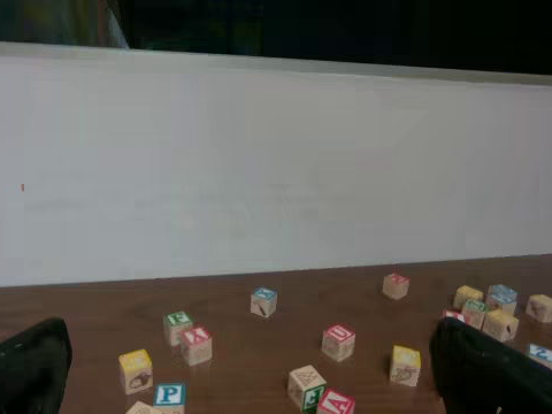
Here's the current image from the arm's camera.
Prompt: If you widened the canvas to add room next to the pale block at 542,309 on the side away from the cube at 338,337, which edge would you extend, right or left?
Options: right | left
Response: right

Prompt: Is it true that the pale block at 542,309 is anywhere but the left half of the image?
Options: yes | no
Response: yes

